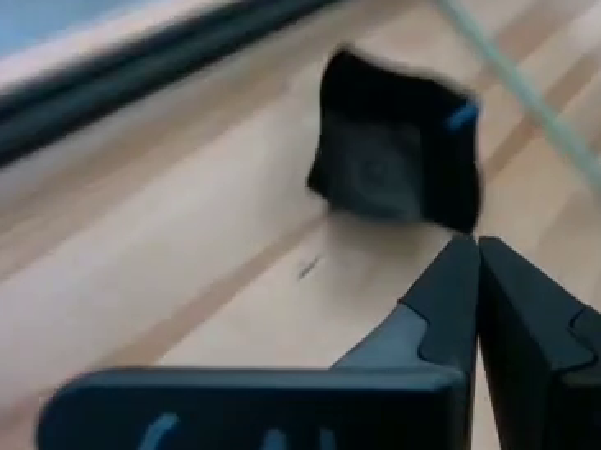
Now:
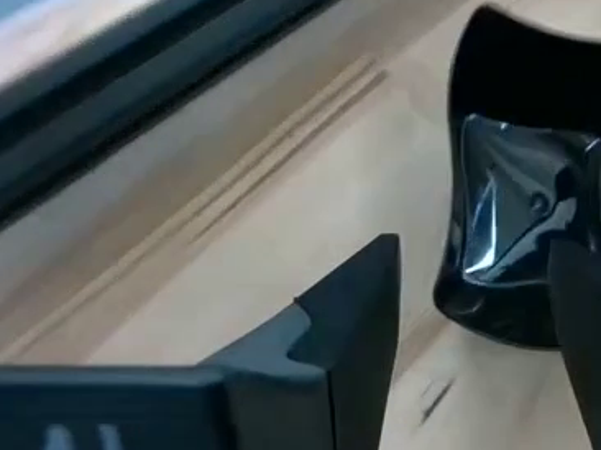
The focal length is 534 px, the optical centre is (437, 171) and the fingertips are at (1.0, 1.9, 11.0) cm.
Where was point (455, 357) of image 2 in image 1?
[322, 243]
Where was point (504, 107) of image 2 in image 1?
[356, 109]
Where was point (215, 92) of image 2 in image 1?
[160, 93]
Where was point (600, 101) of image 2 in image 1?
[414, 108]
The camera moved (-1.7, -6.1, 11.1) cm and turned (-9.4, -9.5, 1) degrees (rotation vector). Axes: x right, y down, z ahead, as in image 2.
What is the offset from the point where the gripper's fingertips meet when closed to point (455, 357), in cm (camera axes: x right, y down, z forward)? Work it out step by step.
In image 1: (322, 243)
Lens distortion: small
Corrected for the turn = (322, 243) rotated by (9.4, 9.5, -1) degrees = (413, 155)
Disparity in y = 155 - 357 = -202 px
Pixels from centre = 155 - 171 = -16 px
Depth = (focal length · move down - pixels from centre · move ahead) / disparity = (534 · (-6.1) - (-16) · 11.1) / (-202) = (-3257.4 - (-177.6)) / (-202) = -3079.8 / (-202) = 15.2 cm
Right of the camera = (x - centre x) · depth / focal length = (455 - 437) · 15.2 / 534 = 0.5 cm
Down from the camera = (y - centre y) · depth / focal length = (357 - 171) · 15.2 / 534 = 5.3 cm
From the fingertips = (right, down, depth) - fingertips = (0.5, 5.3, 15.2) - (1.0, 1.9, 11.0) = (-0.5, 3.4, 4.2) cm
Between the fingers? no
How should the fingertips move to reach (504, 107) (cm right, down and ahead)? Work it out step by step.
In image 1: (356, 109)
Lens distortion: small
Corrected for the turn = (356, 109) rotated by (9.4, 9.5, -1) degrees = (442, 19)
Disparity in y = 19 - 107 = -88 px
Pixels from centre = 19 - 171 = -152 px
Depth = (focal length · move down - pixels from centre · move ahead) / disparity = (534 · (-6.1) - (-152) · 11.1) / (-88) = (-3257.4 - (-1687.2)) / (-88) = -1570.2 / (-88) = 17.8 cm
Right of the camera = (x - centre x) · depth / focal length = (504 - 437) · 17.8 / 534 = 2.2 cm
Down from the camera = (y - centre y) · depth / focal length = (107 - 171) · 17.8 / 534 = -2.1 cm
From the fingertips = (right, down, depth) - fingertips = (2.2, -2.1, 17.8) - (1.0, 1.9, 11.0) = (1.2, -4.0, 6.8) cm
Between the fingers? no
